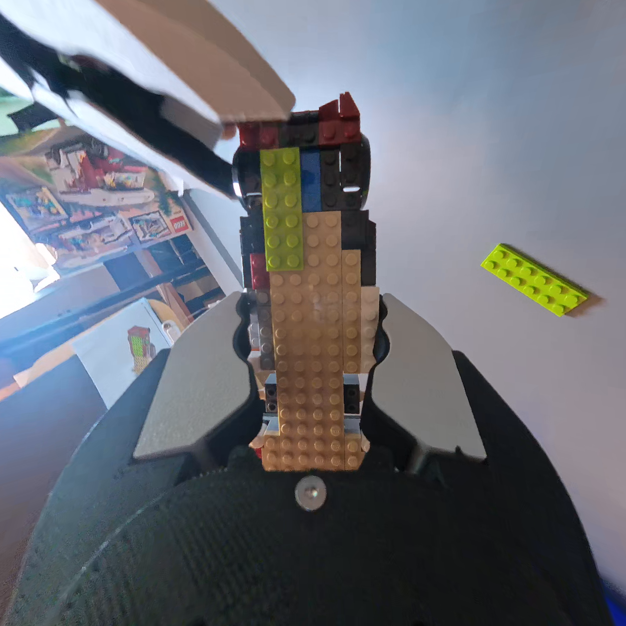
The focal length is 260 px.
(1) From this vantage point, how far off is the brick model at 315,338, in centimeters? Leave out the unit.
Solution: 11.9
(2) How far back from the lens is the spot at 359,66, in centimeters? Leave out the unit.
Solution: 16.2
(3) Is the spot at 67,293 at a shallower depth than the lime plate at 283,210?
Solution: No
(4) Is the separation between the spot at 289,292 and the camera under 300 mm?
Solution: Yes
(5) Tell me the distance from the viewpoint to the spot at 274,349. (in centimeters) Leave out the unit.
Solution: 12.2
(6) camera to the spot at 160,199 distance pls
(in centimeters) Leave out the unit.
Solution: 55.0
